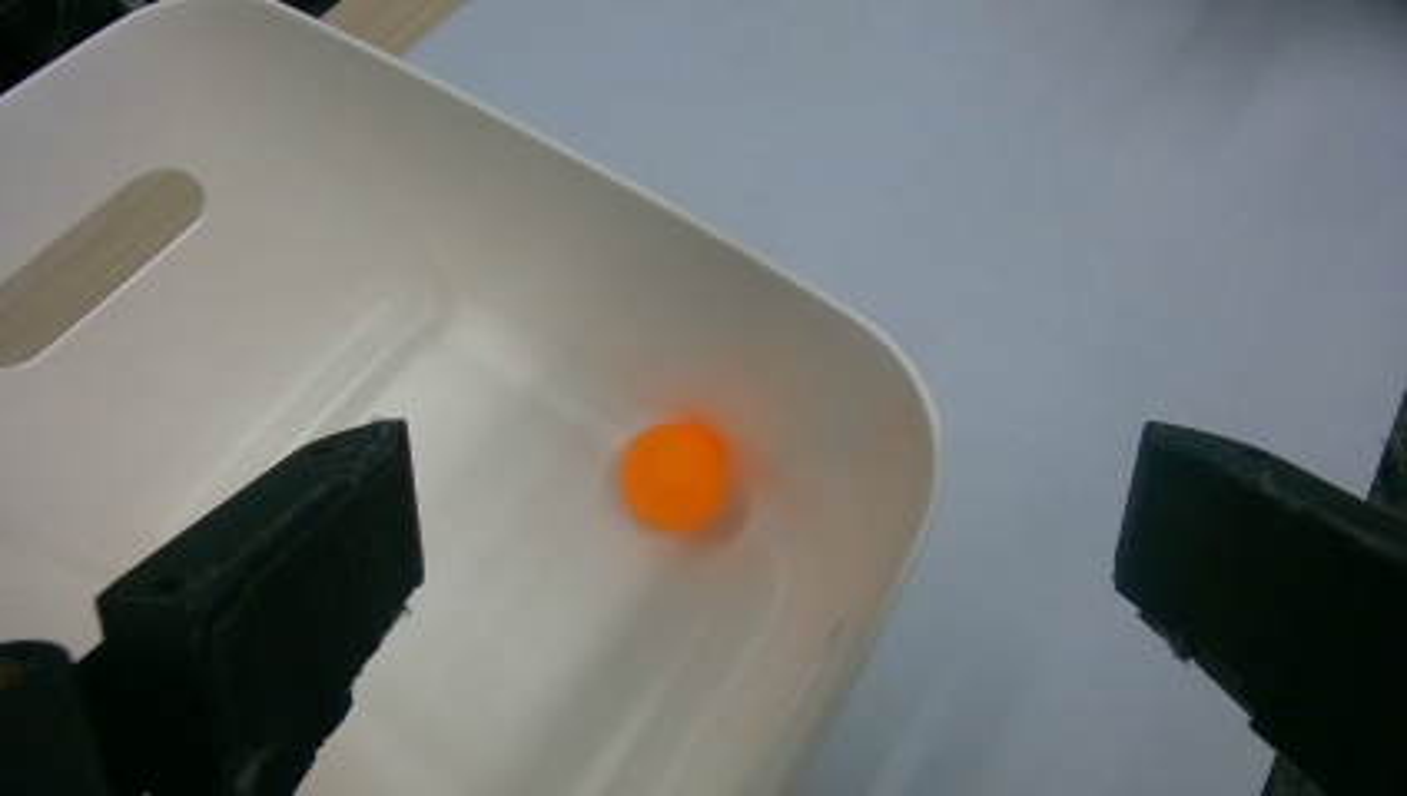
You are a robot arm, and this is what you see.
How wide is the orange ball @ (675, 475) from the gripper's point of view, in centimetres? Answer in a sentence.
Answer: The span of the orange ball @ (675, 475) from edge to edge is 4.0 cm.
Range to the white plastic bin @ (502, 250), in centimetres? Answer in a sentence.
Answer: The white plastic bin @ (502, 250) is at a depth of 25.1 cm.
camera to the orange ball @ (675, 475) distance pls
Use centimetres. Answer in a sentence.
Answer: The camera sees the orange ball @ (675, 475) at a depth of 26.3 cm.
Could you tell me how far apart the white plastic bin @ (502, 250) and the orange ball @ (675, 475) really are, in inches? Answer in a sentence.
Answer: The actual distance between the white plastic bin @ (502, 250) and the orange ball @ (675, 475) is close to 4.0 in.
